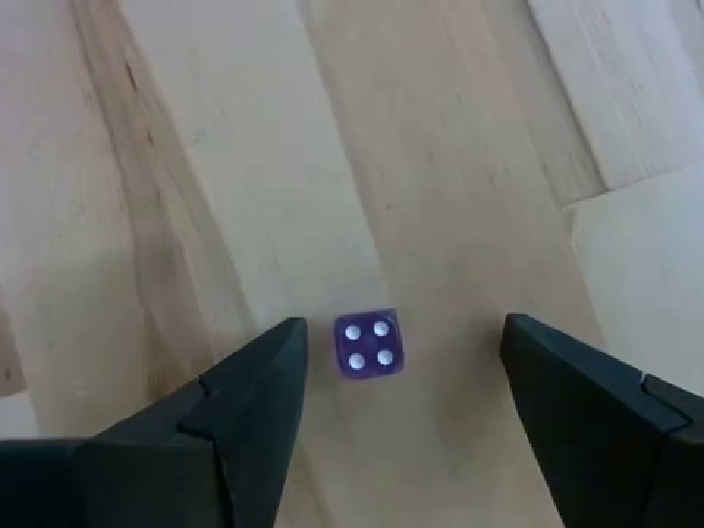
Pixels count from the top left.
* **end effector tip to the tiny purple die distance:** 0.6 inches
